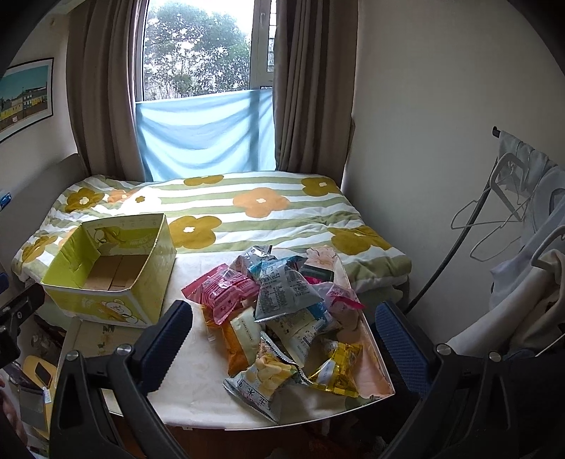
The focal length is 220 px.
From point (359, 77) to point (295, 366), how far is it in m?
1.51

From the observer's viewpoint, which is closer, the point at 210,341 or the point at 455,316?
the point at 210,341

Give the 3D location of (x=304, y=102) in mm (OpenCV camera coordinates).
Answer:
(142, -899, 1207)

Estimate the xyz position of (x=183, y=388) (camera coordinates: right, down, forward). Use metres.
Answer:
(-0.159, 0.237, 0.260)

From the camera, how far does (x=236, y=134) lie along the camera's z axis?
137.5cm

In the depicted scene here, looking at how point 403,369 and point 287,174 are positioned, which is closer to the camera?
point 403,369

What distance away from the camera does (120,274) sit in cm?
42.6

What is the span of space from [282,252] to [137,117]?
58.21 inches

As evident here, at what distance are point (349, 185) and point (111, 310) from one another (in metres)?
1.43

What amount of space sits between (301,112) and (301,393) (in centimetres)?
143.9

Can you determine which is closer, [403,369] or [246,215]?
[403,369]

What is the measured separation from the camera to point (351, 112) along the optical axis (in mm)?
1224

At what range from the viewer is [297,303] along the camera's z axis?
1.045 ft

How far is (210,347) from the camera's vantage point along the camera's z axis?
326 mm

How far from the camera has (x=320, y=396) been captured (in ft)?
0.84

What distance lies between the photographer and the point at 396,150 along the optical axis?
861 mm

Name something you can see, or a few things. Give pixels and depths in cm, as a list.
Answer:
- pink packet [222,293]: 33.4 cm
- crisp bag [265,381]: 23.5 cm
- light blue cloth [208,134]: 132.9 cm

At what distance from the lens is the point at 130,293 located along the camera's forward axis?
26.9 centimetres
